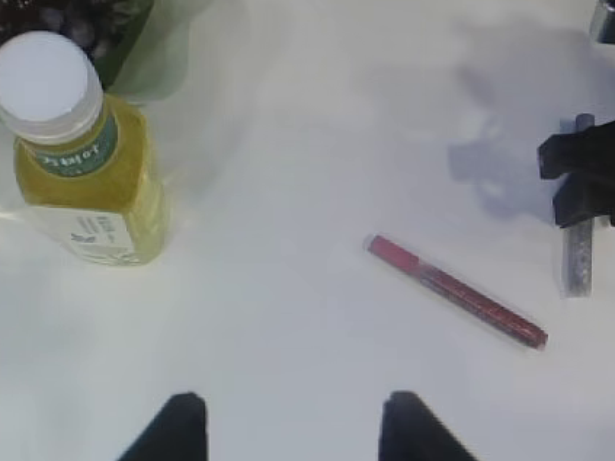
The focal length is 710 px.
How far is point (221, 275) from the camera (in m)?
0.47
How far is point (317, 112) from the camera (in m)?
0.50
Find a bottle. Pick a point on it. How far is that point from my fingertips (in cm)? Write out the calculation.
Where the fingertips would meet: pixel (295, 441), depth: about 12.0 cm
Bottle: pixel (87, 179), depth: about 33.0 cm
Forward = object depth - fingertip depth = 33.0 - 12.0 = 21.0 cm
Right of the fingertips: about -9.2 cm
Down from the fingertips: about -6.6 cm
Distance = sqrt(forward^2 + right^2 + down^2) = sqrt(21.0^2 + (-9.2)^2 + (-6.6)^2) = 23.9 cm
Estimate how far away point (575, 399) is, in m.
0.47
